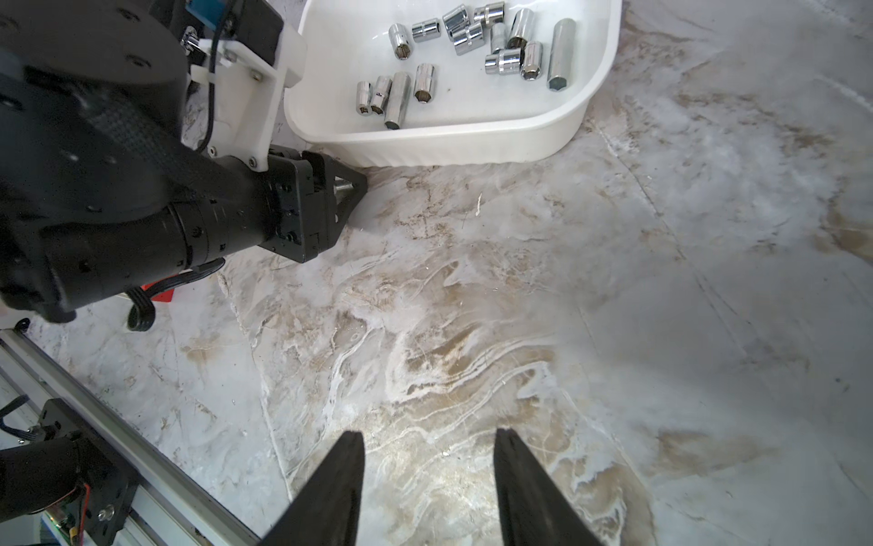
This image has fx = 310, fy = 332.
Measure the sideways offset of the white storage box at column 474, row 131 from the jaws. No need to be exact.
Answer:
right 3 cm
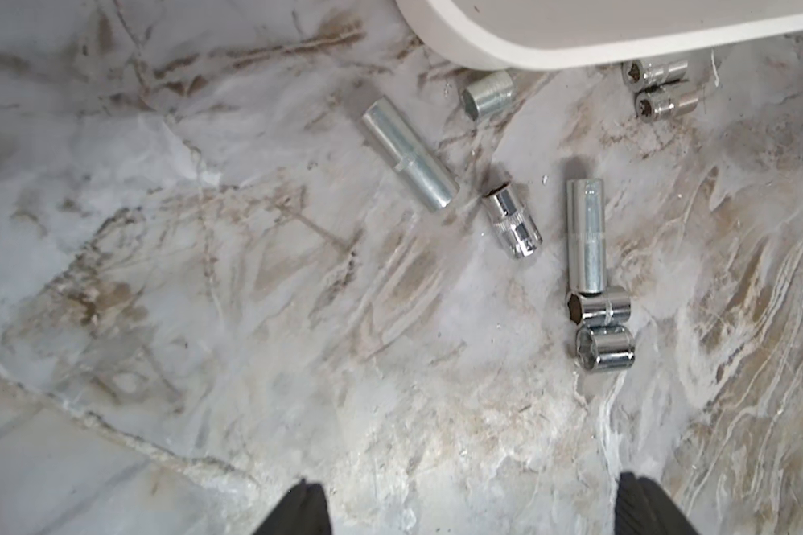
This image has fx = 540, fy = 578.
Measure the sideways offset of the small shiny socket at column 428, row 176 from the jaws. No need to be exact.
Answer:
left 2 cm
